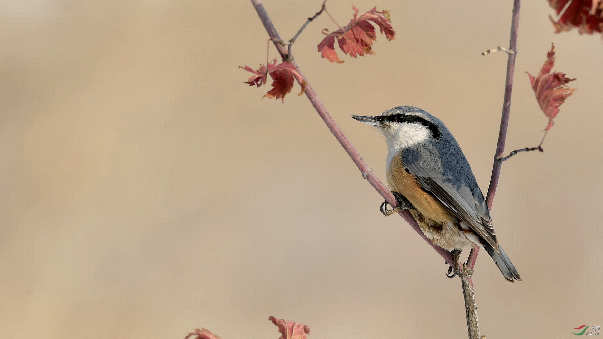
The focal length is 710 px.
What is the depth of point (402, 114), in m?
0.404
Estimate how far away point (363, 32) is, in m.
0.271
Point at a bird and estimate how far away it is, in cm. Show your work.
Pixel: (436, 184)
Opposite edges: (386, 110), (509, 281)
Span in pixels = √((509 − 386)² + (281 − 110)²) = 211 px
Physical span ≈ 11.6 cm
Distance from the camera = focal length × physical span ÷ span in pixels = 710 × 11.6 ÷ 211 = 39.0 cm
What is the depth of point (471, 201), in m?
0.376
